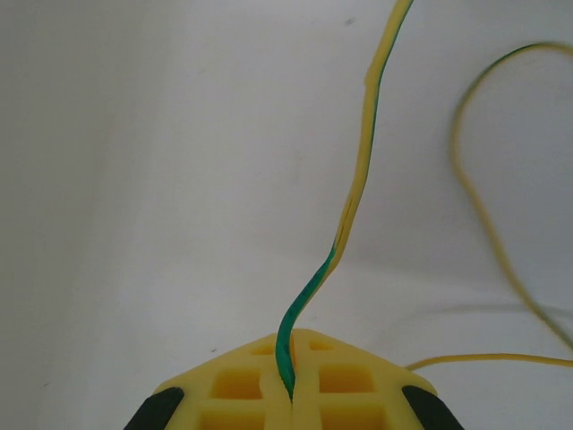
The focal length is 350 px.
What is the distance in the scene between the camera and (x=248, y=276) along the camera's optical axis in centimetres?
13.2

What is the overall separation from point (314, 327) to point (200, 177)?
7.1cm

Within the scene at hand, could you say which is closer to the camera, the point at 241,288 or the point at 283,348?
the point at 283,348

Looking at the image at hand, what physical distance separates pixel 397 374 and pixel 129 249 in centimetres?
10.8

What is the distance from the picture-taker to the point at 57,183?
0.451 feet

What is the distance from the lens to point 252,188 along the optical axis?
132 millimetres

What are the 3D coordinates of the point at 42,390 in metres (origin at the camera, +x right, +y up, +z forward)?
(-0.097, -0.069, 0.138)

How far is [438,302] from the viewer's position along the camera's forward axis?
0.12 metres

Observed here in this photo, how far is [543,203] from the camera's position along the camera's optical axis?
120mm

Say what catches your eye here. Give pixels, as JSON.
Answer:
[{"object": "yellow cable", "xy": [474, 198]}, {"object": "striped cable", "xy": [354, 198]}]

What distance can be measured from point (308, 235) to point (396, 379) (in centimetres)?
7.0

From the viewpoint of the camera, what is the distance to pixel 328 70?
0.13m

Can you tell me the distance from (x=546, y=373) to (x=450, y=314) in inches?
1.45

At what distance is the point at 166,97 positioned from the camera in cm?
13.3

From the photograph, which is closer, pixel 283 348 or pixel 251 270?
pixel 283 348

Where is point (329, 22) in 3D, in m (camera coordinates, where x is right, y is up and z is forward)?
(0.015, 0.071, 0.129)

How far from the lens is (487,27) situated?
122mm

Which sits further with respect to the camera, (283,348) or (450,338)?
(450,338)
